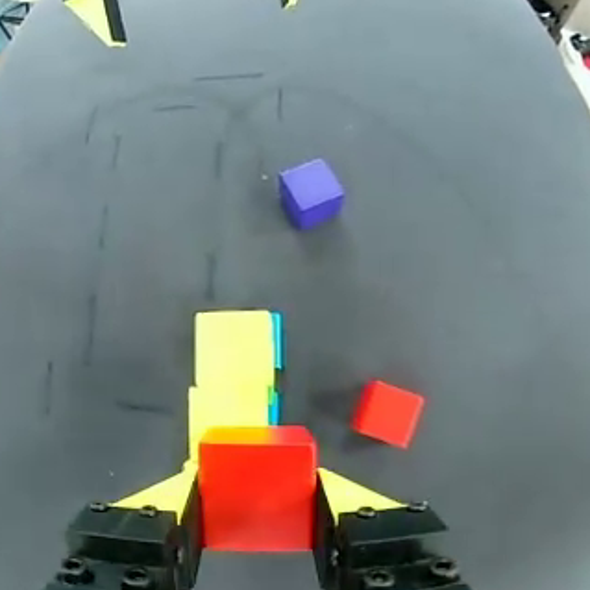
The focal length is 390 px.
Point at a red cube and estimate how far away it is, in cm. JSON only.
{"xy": [389, 411], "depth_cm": 20.5}
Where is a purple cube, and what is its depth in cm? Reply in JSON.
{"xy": [309, 189], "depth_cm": 22.9}
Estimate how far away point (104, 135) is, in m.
0.282
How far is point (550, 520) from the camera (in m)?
0.208
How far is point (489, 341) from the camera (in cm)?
23.5
